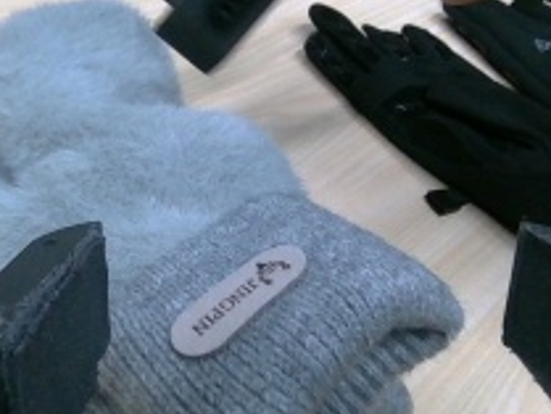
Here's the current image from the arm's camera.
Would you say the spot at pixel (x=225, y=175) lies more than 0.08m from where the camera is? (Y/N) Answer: Y.
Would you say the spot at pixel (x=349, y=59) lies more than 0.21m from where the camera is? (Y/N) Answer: Y.
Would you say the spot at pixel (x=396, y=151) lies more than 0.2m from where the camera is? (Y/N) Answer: Y.
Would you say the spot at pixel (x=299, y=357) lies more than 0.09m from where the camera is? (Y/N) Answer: Y.
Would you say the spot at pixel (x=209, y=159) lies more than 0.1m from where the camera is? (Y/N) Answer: Y.
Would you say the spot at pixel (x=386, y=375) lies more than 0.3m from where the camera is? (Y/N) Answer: N.
